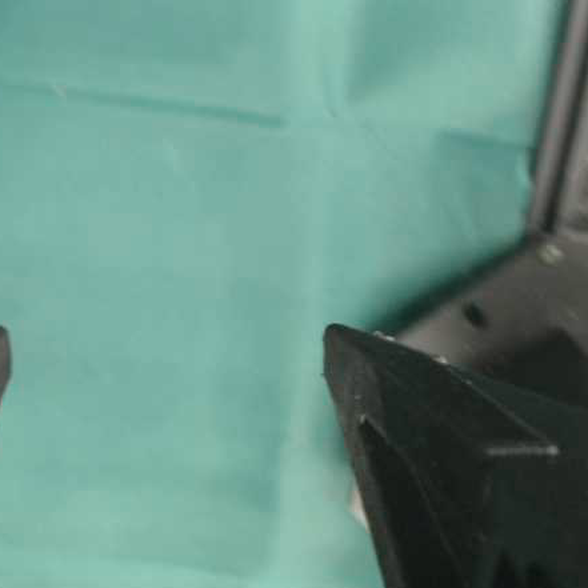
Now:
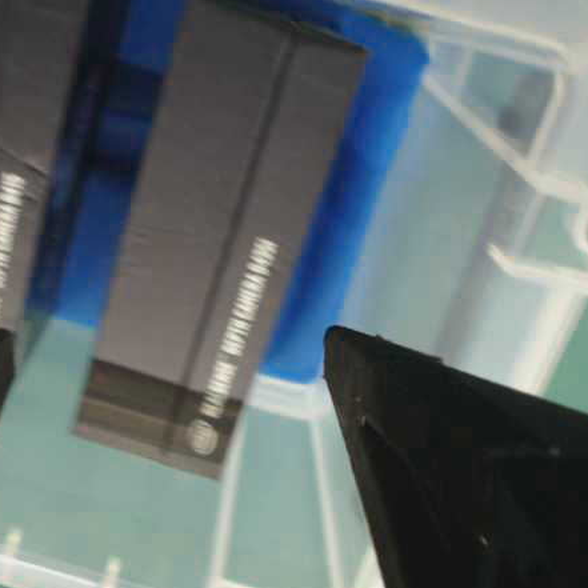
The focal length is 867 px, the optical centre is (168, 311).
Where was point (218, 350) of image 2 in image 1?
out of view
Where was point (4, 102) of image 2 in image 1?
out of view
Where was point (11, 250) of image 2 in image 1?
out of view
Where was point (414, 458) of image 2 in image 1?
on the gripper
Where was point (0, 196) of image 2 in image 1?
out of view
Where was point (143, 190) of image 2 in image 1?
out of view
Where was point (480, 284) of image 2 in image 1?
out of view
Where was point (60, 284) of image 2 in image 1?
out of view
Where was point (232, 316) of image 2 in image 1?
out of view
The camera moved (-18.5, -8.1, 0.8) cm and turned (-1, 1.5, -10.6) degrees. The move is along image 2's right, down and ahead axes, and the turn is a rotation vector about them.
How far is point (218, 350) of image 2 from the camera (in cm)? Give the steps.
Match in image 1: out of view, so can't triangulate
Depth ≈ 26.6 cm
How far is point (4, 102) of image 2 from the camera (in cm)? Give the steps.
Match in image 1: out of view, so can't triangulate
Depth ≈ 24.5 cm
